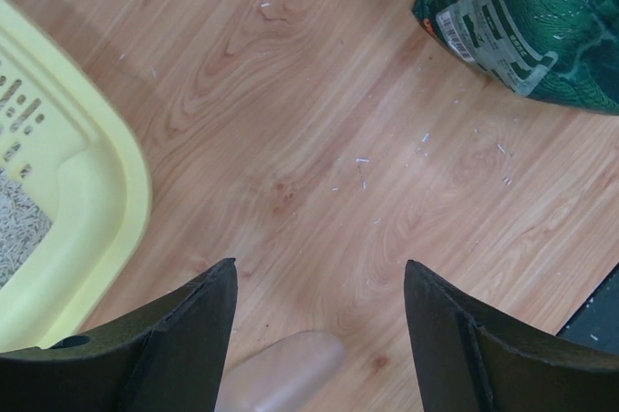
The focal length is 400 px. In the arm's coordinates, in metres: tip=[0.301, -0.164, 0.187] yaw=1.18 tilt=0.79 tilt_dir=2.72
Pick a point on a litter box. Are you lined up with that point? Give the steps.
Litter box: pixel (19, 102)
Going straight down, the gripper lands at: (312, 221)
Offset right in the image ≈ -0.162 m
Offset up in the image ≈ 0.072 m
Image right, in the arm's axes = (cos(yaw), sin(yaw)) = (cos(1.18), sin(1.18)) = (0.381, 0.925)
Image up, in the arm's axes = (-sin(yaw), cos(yaw)) = (-0.925, 0.381)
Move = offset right × image right + offset up × image up = -0.162 × (0.381, 0.925) + 0.072 × (-0.925, 0.381) = (-0.128, -0.122) m
New position = tip + move = (0.301, -0.164) + (-0.128, -0.122) = (0.173, -0.286) m
Length of the move = √((-0.128)² + (-0.122)²) = 0.177 m
Lined up (within 0.02 m)? 0.177 ≥ 0.02, so no
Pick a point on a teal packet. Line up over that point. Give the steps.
Teal packet: pixel (593, 55)
Going straight down, the gripper lands at: (312, 221)
Offset right in the image ≈ 0.146 m
Offset up in the image ≈ 0.102 m
Image right, in the arm's axes = (cos(yaw), sin(yaw)) = (cos(1.18), sin(1.18)) = (0.381, 0.925)
Image up, in the arm's axes = (-sin(yaw), cos(yaw)) = (-0.925, 0.381)
Move = offset right × image right + offset up × image up = 0.146 × (0.381, 0.925) + 0.102 × (-0.925, 0.381) = (-0.039, 0.174) m
New position = tip + move = (0.301, -0.164) + (-0.039, 0.174) = (0.262, 0.010) m
Length of the move = √((-0.039)² + 0.174²) = 0.178 m
Already lined up (within 0.02 m)? 0.178 ≥ 0.02, so no
